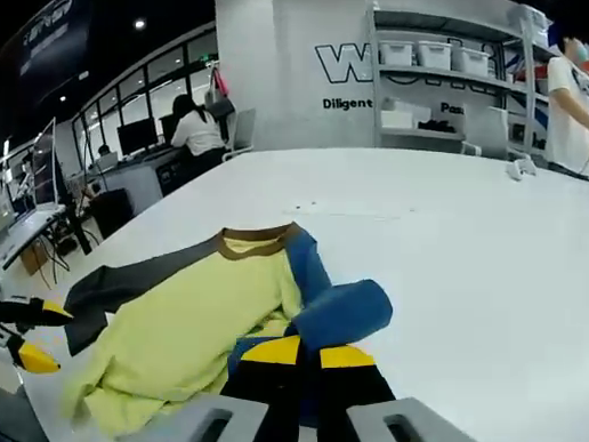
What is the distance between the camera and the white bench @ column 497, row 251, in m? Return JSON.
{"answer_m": 0.279}
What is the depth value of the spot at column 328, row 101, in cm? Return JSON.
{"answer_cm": 235.9}
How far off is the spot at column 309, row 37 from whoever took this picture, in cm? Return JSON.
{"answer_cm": 204.9}
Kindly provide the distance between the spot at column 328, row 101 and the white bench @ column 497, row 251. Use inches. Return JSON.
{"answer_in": 97.5}
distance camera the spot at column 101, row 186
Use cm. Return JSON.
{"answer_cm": 215.1}
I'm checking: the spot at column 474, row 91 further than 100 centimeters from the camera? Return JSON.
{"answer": true}
